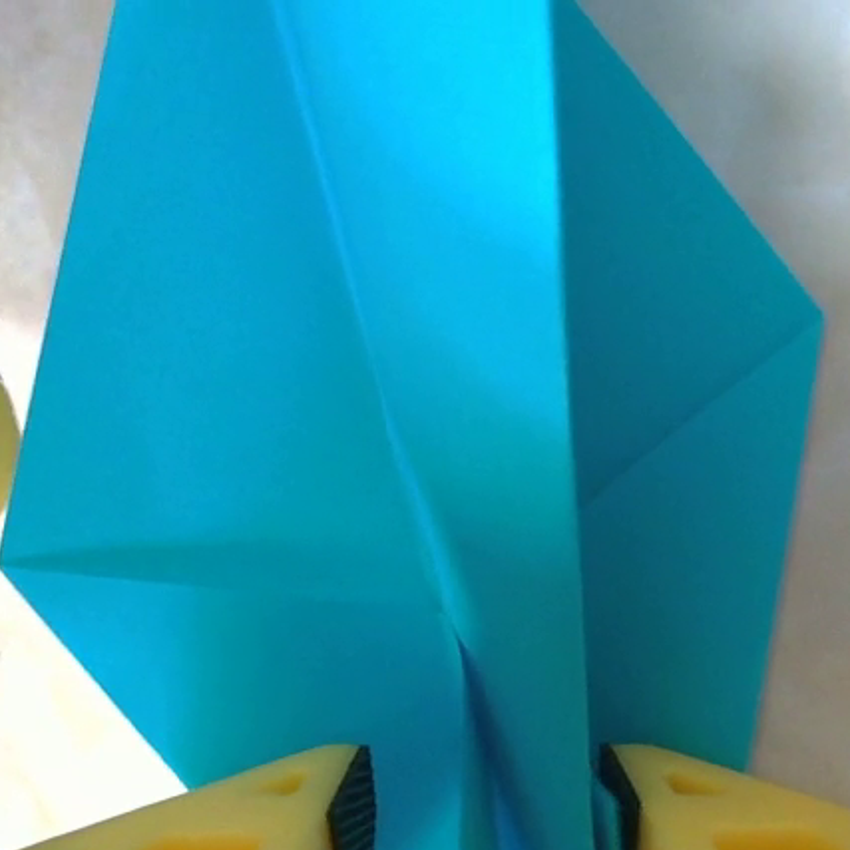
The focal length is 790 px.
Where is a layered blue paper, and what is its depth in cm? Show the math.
Position in the image: (413, 446)
Endpoints: (35, 392), (785, 538)
Apparent size = √((785 − 35)² + (538 − 392)²) = 764 px
Physical size ≈ 8.6 cm
Depth = focal length × physical size / apparent size = 790 × 8.6 / 764 = 8.9 cm
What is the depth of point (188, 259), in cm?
8.9
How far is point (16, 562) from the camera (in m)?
0.092
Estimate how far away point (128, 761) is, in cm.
16.6
